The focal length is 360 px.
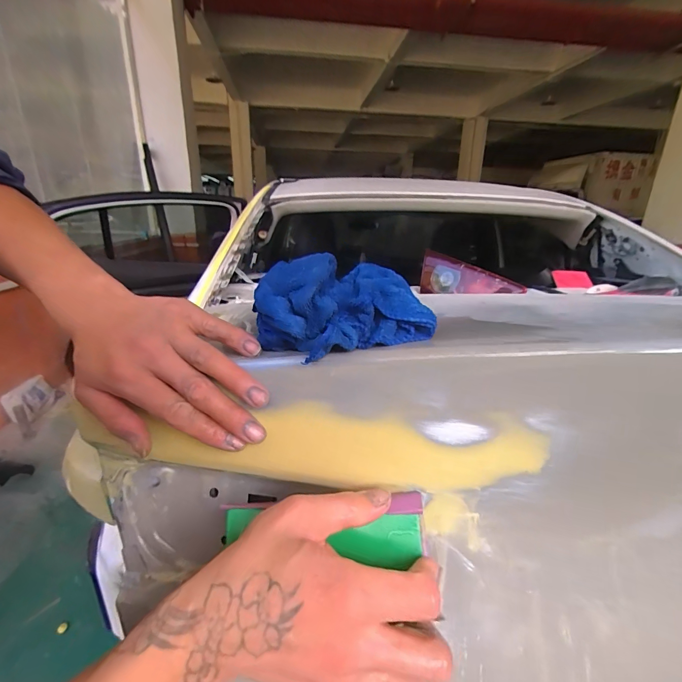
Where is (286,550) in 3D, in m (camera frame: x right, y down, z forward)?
(-0.030, 0.116, 0.199)

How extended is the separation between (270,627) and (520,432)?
186 mm

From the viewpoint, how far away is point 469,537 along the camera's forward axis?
0.259m

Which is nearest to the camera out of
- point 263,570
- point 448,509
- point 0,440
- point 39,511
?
point 263,570

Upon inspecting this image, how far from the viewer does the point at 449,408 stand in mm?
238

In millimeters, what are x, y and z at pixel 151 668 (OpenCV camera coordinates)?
(-93, 160, 176)

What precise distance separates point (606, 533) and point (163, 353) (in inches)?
13.20

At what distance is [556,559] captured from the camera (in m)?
0.251

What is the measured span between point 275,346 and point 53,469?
7.695ft

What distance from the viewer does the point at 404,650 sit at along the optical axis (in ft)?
0.602

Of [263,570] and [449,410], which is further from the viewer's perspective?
[449,410]

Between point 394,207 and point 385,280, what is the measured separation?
94.4cm

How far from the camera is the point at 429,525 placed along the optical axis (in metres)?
0.260

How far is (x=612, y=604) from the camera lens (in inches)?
9.71

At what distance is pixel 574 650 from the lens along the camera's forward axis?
9.46 inches

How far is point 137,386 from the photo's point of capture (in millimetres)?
242

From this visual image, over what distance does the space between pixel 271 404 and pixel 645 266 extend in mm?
1324

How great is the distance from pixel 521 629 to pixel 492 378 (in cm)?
17.6

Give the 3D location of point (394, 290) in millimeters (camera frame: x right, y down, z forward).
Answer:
(37, -36, 251)

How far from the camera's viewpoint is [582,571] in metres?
0.250

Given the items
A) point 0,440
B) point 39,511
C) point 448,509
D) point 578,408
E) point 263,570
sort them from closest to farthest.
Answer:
point 263,570 → point 578,408 → point 448,509 → point 39,511 → point 0,440
